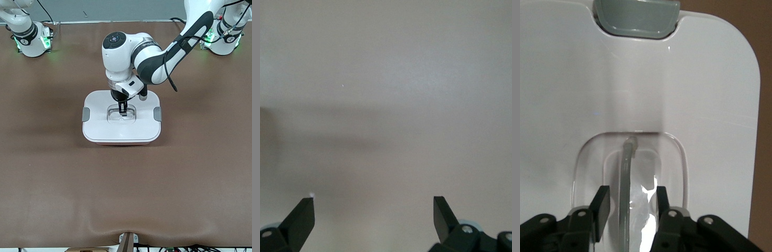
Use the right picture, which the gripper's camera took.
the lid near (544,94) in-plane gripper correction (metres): left: 0.065 and up: 0.088
